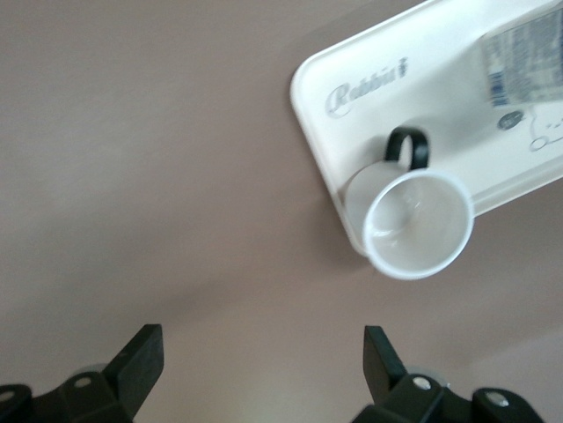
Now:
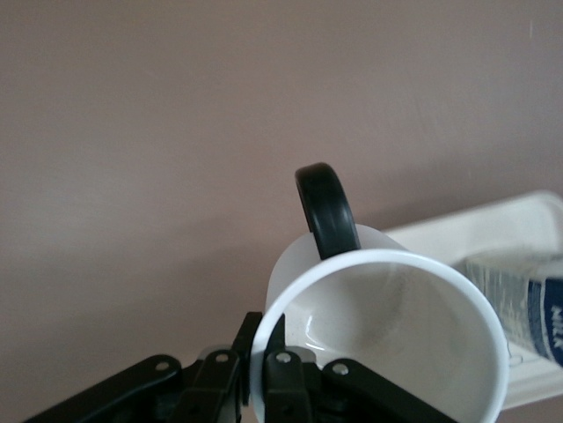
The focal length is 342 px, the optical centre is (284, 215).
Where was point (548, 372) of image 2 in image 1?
out of view
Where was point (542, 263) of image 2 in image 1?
out of view
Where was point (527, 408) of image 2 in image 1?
[551, 188]
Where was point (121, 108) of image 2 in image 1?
out of view
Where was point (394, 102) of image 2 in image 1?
out of view
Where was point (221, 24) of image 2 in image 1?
out of view
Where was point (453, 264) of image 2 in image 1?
[469, 46]
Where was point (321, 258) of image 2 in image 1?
moved
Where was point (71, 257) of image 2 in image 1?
[59, 116]
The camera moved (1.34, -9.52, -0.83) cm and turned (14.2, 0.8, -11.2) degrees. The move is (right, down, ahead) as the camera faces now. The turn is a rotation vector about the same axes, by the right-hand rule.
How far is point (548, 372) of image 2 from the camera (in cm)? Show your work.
Match in image 1: out of view, so can't triangulate
Estimated depth ≈ 38.1 cm
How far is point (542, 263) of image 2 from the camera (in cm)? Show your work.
Match in image 1: out of view, so can't triangulate
Estimated depth ≈ 28.6 cm
